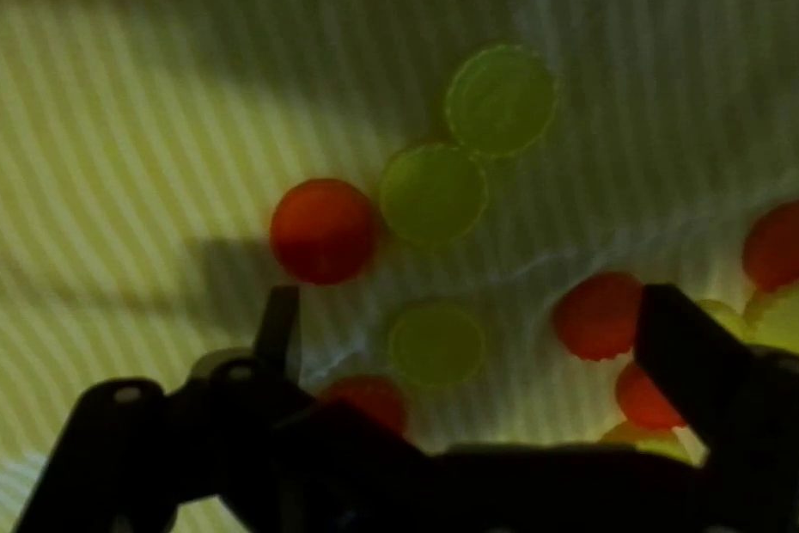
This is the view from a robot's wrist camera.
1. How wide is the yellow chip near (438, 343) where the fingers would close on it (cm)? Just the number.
3.1
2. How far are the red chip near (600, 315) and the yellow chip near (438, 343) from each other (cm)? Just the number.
5.2
